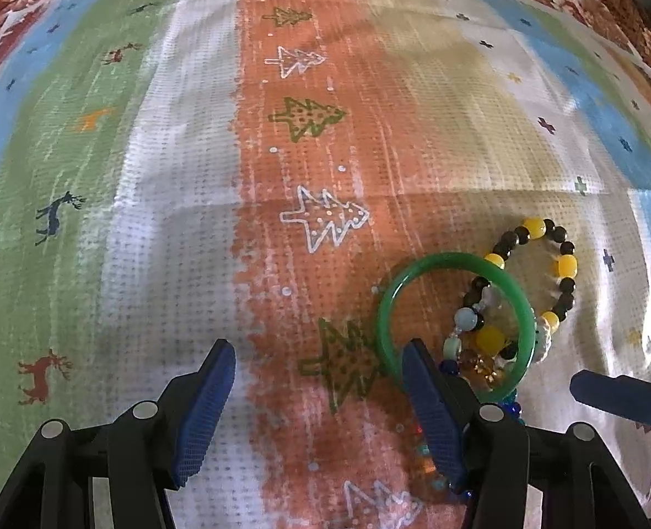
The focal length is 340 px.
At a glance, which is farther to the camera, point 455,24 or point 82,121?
point 455,24

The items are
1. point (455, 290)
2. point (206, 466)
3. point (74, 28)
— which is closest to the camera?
point (206, 466)

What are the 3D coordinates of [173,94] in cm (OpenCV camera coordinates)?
(-9.6, -10.8, 18.0)

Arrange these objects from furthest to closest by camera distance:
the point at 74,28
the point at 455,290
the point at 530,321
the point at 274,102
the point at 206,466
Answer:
the point at 74,28
the point at 274,102
the point at 455,290
the point at 530,321
the point at 206,466

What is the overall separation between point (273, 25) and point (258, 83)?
0.083 m

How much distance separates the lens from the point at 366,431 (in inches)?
4.83

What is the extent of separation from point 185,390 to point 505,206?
0.593ft

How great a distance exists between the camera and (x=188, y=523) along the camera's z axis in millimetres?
95

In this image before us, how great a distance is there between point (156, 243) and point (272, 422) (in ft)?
0.305

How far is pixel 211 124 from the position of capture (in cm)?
17.3

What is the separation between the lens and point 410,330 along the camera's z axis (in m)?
0.143

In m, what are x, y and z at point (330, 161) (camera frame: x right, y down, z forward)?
(0.003, -0.054, 0.171)

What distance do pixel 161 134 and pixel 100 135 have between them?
4.3cm

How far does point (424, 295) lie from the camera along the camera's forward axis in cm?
15.0

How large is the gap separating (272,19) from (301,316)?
0.798ft

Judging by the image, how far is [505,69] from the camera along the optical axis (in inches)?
9.30

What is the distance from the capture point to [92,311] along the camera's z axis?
12.2cm

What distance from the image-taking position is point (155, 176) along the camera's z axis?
0.507 feet

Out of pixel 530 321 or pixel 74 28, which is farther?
pixel 74 28

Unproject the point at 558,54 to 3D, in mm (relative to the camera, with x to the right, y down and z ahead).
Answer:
(295, -263, 289)

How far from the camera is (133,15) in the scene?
0.720 feet

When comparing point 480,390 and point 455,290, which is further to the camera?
point 455,290

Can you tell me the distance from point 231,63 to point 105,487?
0.832ft
